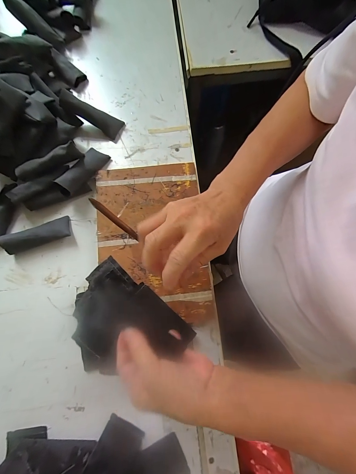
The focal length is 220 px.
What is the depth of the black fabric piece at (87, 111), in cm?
38.8
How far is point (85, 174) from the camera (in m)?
0.356
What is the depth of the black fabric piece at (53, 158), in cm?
34.5
